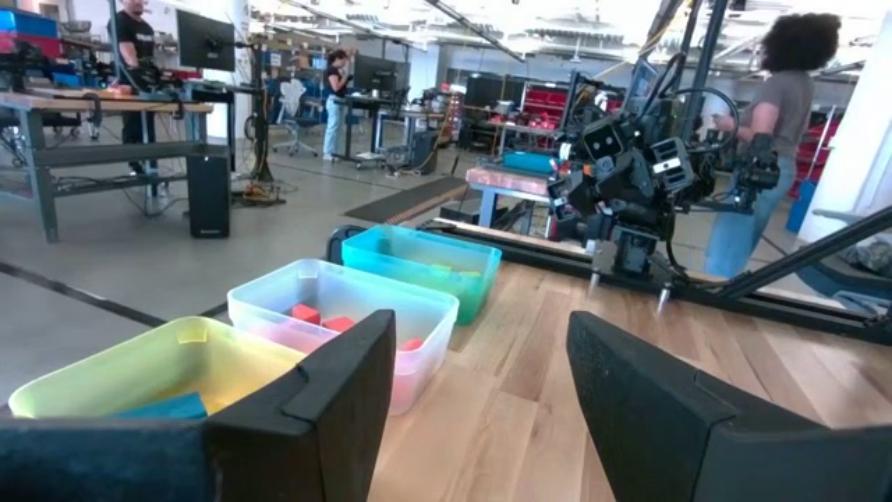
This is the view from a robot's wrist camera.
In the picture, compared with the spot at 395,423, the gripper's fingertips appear higher.
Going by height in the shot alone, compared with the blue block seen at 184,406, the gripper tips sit higher.
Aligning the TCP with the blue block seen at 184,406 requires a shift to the left.
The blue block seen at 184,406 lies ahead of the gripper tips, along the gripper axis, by 6 in.
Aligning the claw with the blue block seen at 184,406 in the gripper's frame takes 7 in to the left and 6 in down.
